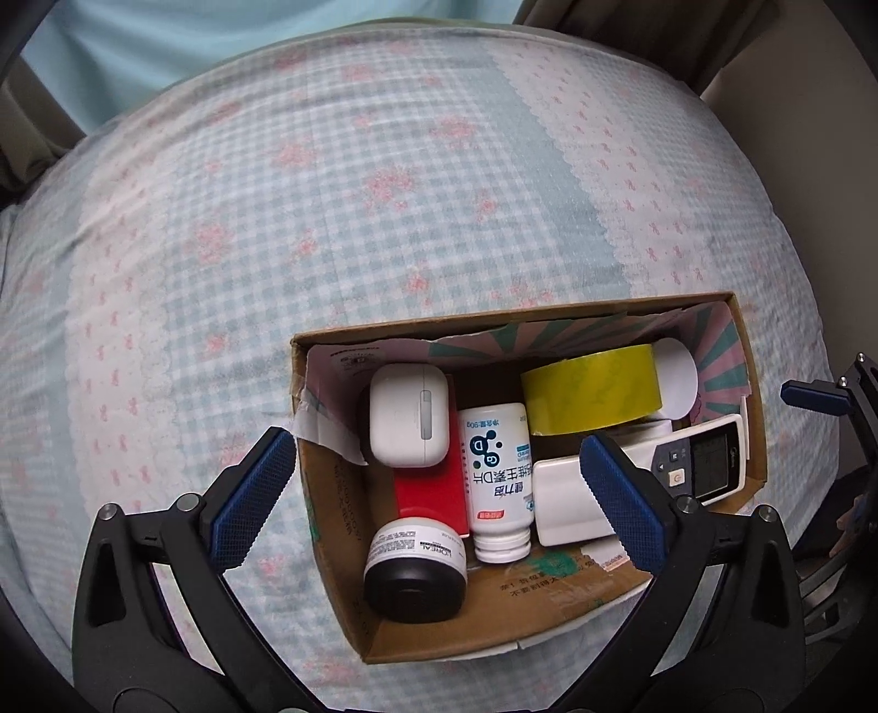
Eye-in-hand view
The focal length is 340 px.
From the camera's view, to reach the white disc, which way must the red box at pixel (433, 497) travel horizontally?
right
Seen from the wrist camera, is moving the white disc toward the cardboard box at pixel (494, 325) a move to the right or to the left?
left
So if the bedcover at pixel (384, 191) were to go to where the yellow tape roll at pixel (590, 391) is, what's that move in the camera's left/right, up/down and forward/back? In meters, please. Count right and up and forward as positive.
[0.137, -0.166, -0.110]
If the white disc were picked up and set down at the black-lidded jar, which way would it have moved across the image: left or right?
left
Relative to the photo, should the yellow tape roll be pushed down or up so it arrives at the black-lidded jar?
down
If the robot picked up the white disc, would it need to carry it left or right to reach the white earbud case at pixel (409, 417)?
left
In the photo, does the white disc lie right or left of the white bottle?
right
